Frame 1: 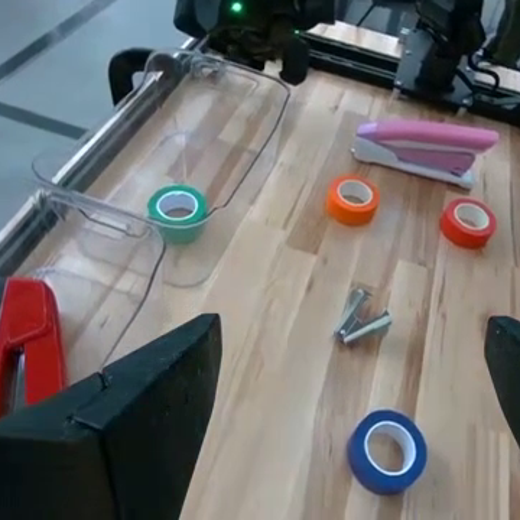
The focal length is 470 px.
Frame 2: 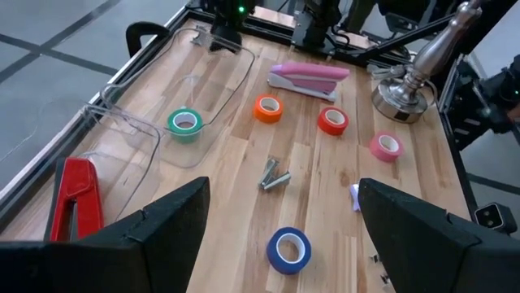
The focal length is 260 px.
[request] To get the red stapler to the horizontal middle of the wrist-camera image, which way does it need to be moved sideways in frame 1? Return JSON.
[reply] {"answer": "right"}
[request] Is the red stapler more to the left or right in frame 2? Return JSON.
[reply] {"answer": "left"}
